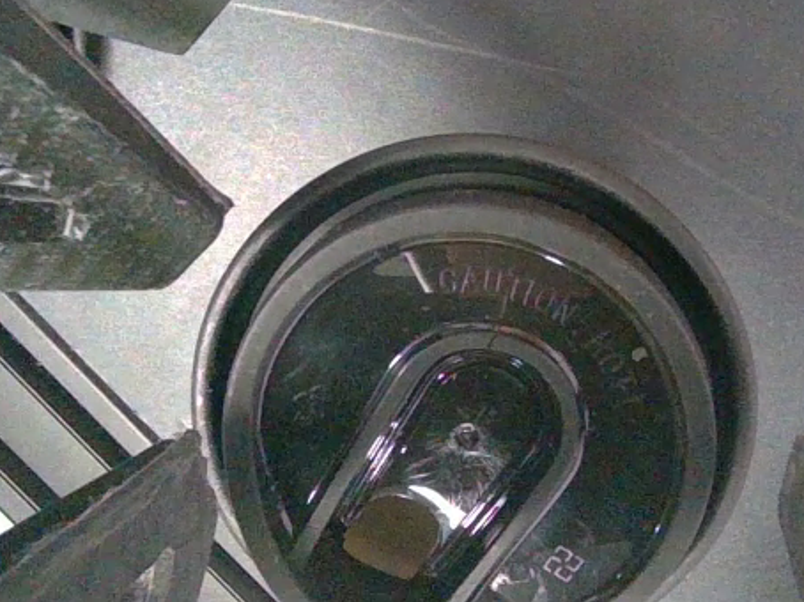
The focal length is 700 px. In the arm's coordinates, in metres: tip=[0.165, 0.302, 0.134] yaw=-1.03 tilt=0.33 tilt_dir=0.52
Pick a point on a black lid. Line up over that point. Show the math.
Black lid: pixel (475, 408)
Spot straight below the gripper: (495, 452)
Gap right in the image ≈ -0.003 m
Gap up in the image ≈ 0.007 m
Image right, in the arm's axes = (cos(yaw), sin(yaw)) = (cos(-1.03), sin(-1.03)) = (0.515, -0.857)
Image up, in the arm's axes = (-sin(yaw), cos(yaw)) = (0.857, 0.515)
Move = gap right * image right + gap up * image up = -0.003 * (0.515, -0.857) + 0.007 * (0.857, 0.515) = (0.004, 0.006) m
Goal = tip + move = (0.165, 0.302) + (0.004, 0.006) = (0.169, 0.308) m
Distance to move = sqrt(0.004^2 + 0.006^2) = 0.007 m
Lined up already (within 0.02 m)? 0.007 < 0.02, so yes
